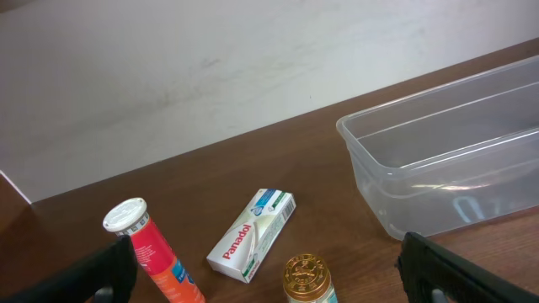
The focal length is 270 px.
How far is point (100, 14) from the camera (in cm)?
48.7
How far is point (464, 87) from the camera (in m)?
0.33
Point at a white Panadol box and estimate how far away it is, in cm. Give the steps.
Position in the image: (251, 234)
Opposite edges: (225, 274), (278, 189)
Apparent size = √((278 − 225)² + (274 − 189)²) = 100 px
Actual size ≈ 12.0 cm
Distance = focal length × actual size ÷ apparent size = 270 × 12.0 ÷ 100 = 32.4 cm
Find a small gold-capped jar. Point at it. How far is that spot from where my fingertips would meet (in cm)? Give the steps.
Where the fingertips would meet: at (267, 248), depth ≈ 9.5 cm
Small gold-capped jar: at (307, 279), depth ≈ 21.0 cm
Forward = object depth − fingertip depth = 21.0 − 9.5 = 11.5 cm
Right of the fingertips ≈ 3.0 cm
Down from the fingertips ≈ 6.4 cm
Straight-line distance = √(forward² + right² + down²) = √(11.5² + 3.0² + 6.4²) = 13.5 cm
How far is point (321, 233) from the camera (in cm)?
31.7
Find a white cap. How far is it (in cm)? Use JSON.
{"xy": [125, 214], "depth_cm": 20.2}
